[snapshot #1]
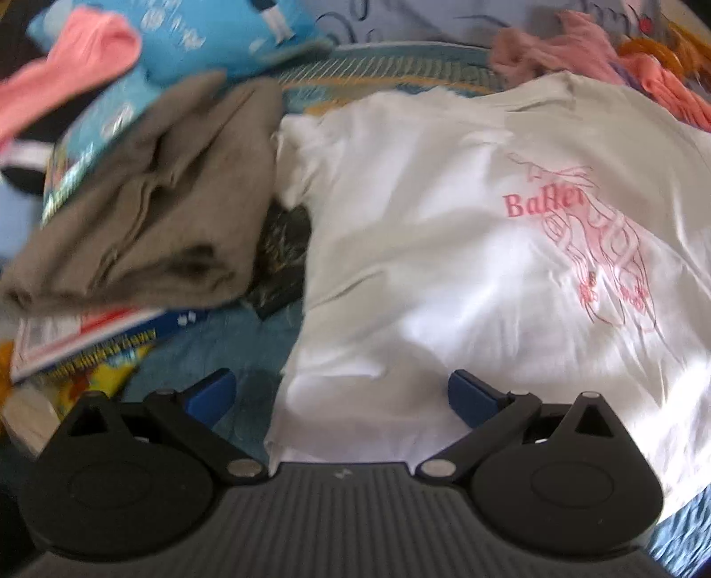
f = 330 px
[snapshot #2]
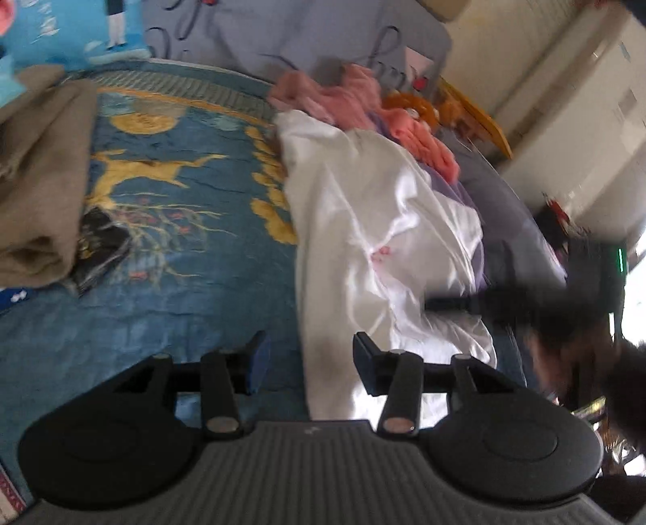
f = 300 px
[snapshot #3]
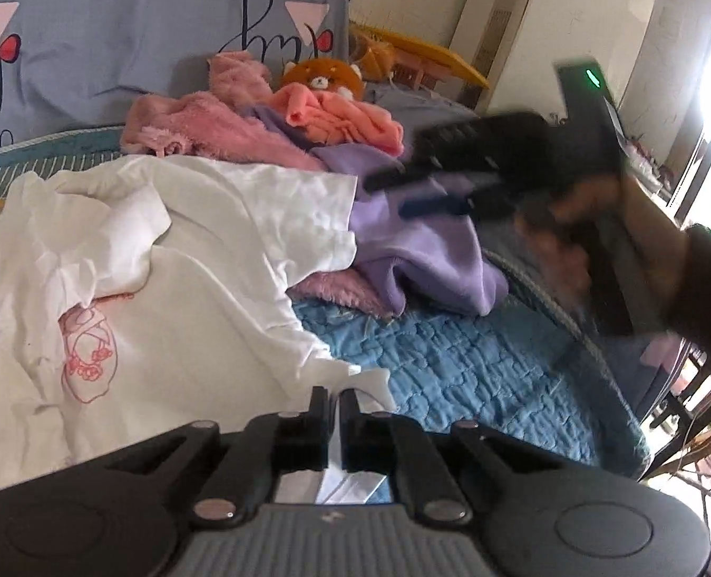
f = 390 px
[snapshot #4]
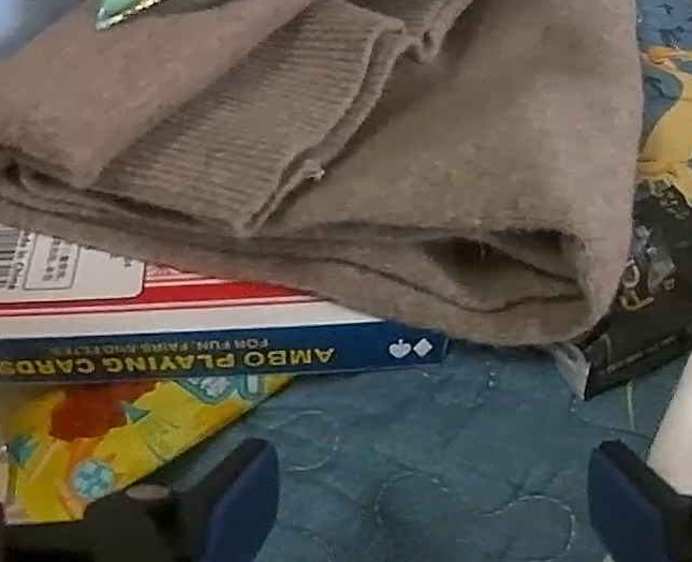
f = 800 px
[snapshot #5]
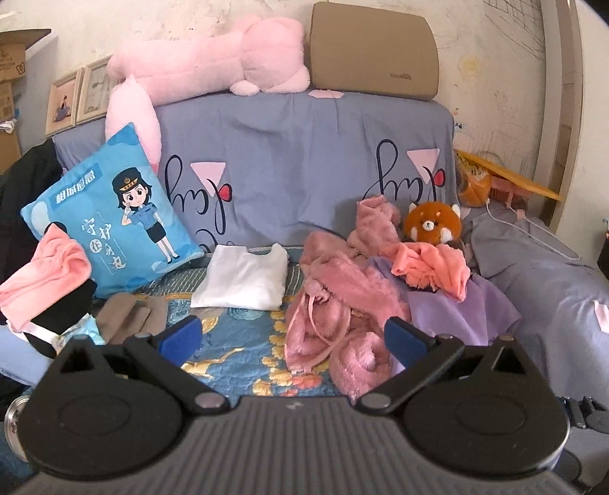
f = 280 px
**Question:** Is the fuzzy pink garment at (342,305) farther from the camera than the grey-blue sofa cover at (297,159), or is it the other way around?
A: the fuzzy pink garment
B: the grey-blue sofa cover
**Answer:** B

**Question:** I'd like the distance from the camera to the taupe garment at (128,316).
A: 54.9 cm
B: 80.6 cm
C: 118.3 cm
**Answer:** A

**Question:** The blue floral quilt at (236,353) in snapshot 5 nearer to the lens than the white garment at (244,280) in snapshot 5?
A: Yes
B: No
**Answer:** A

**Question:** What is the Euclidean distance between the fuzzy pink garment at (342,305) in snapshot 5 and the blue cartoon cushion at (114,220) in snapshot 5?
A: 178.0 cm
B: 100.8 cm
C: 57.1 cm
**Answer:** C

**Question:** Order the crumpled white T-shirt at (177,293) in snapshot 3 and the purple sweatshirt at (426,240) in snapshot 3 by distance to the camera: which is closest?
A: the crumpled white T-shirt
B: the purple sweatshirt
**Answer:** A

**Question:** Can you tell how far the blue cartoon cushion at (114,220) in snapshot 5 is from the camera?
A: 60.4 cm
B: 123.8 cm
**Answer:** A

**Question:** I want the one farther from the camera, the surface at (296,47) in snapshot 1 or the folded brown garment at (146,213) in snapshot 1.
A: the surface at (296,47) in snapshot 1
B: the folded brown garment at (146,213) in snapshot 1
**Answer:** A

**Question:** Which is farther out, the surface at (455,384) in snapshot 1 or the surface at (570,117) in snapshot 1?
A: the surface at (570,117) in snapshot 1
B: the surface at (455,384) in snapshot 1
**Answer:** A

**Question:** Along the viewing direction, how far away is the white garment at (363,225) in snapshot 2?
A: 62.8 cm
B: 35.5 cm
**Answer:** B

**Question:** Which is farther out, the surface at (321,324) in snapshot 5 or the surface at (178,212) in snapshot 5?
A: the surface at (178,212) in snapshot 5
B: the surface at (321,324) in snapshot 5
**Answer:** A

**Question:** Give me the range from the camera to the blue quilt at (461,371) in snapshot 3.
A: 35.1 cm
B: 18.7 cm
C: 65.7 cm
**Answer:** A

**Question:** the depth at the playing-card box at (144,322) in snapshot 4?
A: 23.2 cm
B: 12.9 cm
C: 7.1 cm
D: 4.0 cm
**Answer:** A

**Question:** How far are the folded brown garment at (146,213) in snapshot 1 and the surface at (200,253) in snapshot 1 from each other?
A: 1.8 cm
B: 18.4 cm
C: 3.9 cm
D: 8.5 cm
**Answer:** D

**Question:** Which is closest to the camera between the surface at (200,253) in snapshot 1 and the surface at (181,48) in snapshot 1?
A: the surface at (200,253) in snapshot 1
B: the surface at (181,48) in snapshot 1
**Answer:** A

